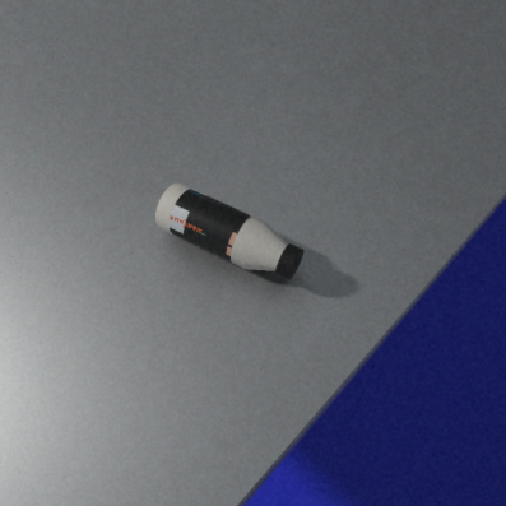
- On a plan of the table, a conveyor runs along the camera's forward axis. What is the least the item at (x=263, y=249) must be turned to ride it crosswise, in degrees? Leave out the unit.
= 29
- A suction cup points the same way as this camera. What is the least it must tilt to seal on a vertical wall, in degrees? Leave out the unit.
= 55
